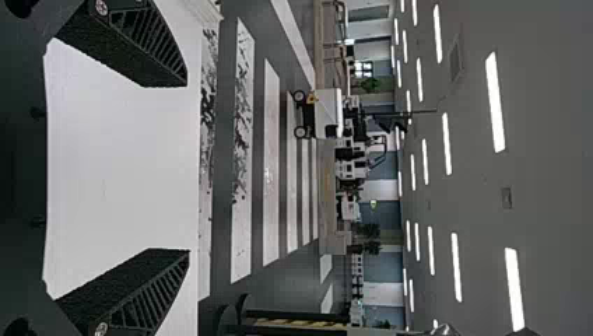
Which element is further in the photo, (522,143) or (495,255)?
(495,255)

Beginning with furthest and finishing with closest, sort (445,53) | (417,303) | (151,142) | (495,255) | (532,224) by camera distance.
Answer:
(417,303) → (445,53) → (495,255) → (532,224) → (151,142)

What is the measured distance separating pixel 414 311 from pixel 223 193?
35.704 ft

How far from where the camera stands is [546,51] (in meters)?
2.78

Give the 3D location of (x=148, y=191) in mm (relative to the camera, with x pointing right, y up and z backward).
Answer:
(-224, -36, -446)

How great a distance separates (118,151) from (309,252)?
5.20m

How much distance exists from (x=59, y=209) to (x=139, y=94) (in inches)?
7.59

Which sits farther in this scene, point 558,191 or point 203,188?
point 558,191

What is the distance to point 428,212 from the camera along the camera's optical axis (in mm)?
8077

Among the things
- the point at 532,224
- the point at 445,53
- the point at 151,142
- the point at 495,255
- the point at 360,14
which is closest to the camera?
the point at 151,142

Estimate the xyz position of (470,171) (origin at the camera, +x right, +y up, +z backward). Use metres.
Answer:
(2.693, -0.076, -4.808)

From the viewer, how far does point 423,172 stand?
8.73 m

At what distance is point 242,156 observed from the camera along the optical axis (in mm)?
2652

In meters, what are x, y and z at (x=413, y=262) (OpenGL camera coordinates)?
(3.973, -3.399, -10.742)

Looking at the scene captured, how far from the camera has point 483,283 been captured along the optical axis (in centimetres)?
442.0

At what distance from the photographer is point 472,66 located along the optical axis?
458.4 cm

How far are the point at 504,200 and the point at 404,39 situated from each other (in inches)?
336.00

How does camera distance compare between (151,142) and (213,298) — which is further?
(213,298)

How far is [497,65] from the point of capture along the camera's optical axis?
148.02 inches

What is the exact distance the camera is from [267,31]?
3468 mm

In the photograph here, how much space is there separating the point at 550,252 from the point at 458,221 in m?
2.88

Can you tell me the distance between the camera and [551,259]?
9.051ft

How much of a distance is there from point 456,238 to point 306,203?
2926 millimetres
